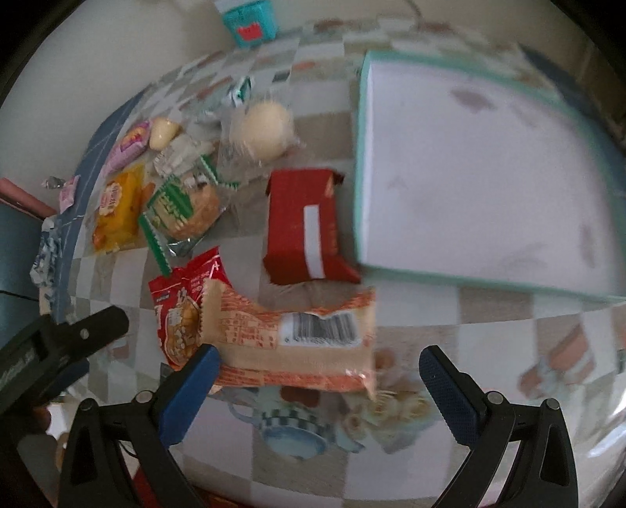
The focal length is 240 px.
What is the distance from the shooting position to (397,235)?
146 millimetres

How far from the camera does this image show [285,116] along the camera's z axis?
0.491 ft

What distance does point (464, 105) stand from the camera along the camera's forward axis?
15.5 centimetres

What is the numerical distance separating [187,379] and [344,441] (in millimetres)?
104

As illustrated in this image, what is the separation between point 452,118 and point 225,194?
200mm

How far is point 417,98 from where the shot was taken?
165 millimetres

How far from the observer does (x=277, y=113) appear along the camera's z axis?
0.482ft

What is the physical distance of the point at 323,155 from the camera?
0.17 m

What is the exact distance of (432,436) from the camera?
11.2 centimetres

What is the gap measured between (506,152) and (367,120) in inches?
4.98

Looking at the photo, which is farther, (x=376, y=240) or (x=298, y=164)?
(x=298, y=164)

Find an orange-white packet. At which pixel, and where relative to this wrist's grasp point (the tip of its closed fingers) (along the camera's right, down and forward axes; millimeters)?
(297, 340), offset (-10, -7, -22)

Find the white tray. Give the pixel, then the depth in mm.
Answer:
(470,164), 144 mm

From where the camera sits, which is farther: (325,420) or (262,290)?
(262,290)

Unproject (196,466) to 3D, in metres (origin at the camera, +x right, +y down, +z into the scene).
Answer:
(-0.100, 0.159, 0.133)

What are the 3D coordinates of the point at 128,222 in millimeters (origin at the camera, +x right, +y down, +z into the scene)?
(-195, -54, 187)

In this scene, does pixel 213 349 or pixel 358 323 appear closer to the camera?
pixel 213 349

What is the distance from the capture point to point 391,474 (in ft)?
0.36

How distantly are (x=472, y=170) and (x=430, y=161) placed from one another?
3.5cm

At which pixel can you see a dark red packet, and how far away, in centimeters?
(305, 227), 13.4 centimeters
